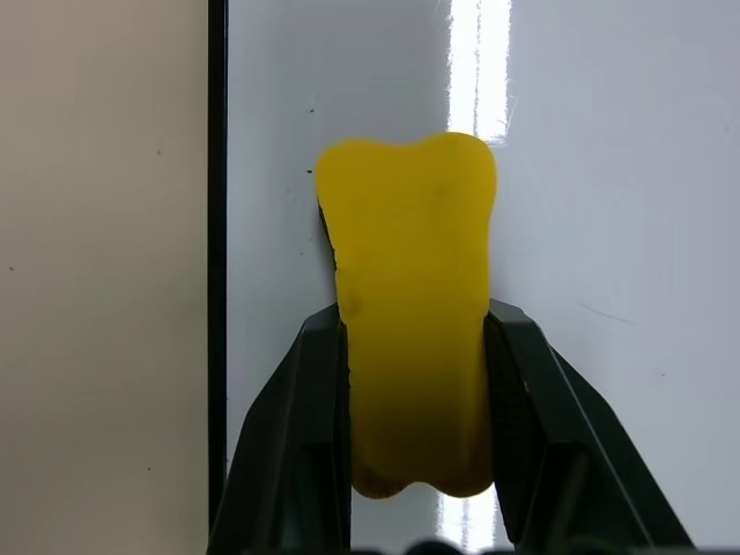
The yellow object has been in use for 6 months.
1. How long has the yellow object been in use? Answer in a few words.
6 months
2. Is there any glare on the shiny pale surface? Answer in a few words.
Yes, bright white reflections
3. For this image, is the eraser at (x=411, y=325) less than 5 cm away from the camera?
no
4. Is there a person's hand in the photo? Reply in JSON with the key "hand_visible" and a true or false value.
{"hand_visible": false}
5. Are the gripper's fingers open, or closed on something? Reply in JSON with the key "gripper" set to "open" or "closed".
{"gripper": "closed"}
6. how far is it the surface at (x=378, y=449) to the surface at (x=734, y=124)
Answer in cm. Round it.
11
